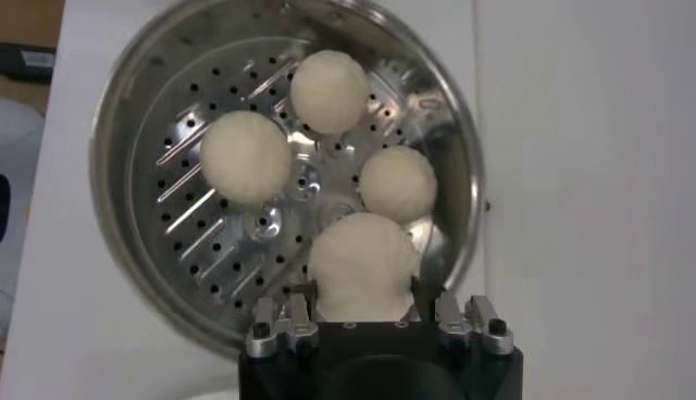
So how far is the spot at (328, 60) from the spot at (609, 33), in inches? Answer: 27.1
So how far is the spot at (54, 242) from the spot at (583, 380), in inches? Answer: 29.9
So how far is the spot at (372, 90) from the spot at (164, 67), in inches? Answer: 7.3
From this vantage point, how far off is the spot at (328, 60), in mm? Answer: 307
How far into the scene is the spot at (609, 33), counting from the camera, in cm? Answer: 69.6
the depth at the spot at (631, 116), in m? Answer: 0.687
